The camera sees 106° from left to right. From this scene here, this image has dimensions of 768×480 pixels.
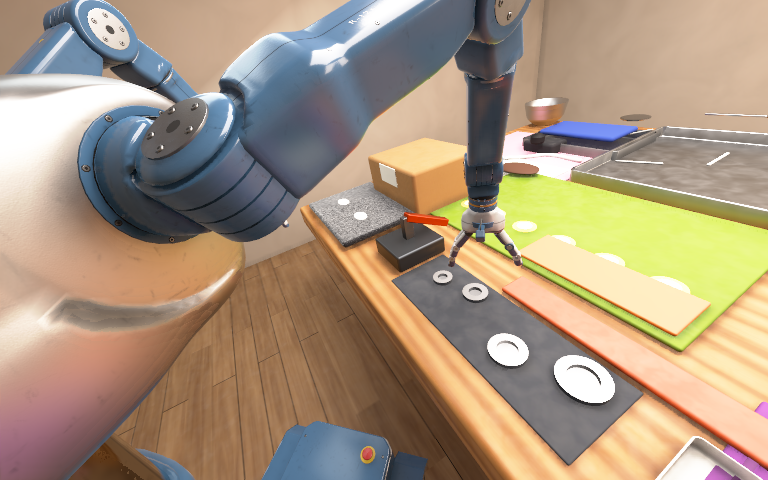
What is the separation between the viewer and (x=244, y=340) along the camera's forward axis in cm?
177.8

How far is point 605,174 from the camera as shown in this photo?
120.5 cm

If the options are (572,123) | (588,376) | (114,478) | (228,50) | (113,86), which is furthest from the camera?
(228,50)

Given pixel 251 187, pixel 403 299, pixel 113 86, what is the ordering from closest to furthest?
pixel 251 187 → pixel 113 86 → pixel 403 299

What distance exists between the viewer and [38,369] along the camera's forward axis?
19.0cm

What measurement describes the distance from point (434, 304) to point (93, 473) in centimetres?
64.3

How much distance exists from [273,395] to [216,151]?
1.551m

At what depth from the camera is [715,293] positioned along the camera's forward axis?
63.7 centimetres

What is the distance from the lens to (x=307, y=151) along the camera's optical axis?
0.238 metres

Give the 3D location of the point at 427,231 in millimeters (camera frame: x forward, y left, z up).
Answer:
(979, -147, 29)

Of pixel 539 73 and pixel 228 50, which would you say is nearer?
pixel 228 50

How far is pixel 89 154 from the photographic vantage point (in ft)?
0.735

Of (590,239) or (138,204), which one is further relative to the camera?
(590,239)

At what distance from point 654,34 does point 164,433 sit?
4.125 m

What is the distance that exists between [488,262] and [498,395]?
0.413 meters

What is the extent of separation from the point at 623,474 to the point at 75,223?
71.8 cm

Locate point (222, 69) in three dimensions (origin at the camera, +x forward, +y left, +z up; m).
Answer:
(1.891, 1.055, 1.114)

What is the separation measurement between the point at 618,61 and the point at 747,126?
1.032 meters

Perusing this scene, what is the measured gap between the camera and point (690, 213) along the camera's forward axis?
0.884m

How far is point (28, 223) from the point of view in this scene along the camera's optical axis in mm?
196

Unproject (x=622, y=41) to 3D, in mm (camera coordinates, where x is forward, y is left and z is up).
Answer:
(2439, -2010, 1673)

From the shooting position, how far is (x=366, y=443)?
3.074 ft

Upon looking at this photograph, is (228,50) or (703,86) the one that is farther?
(703,86)
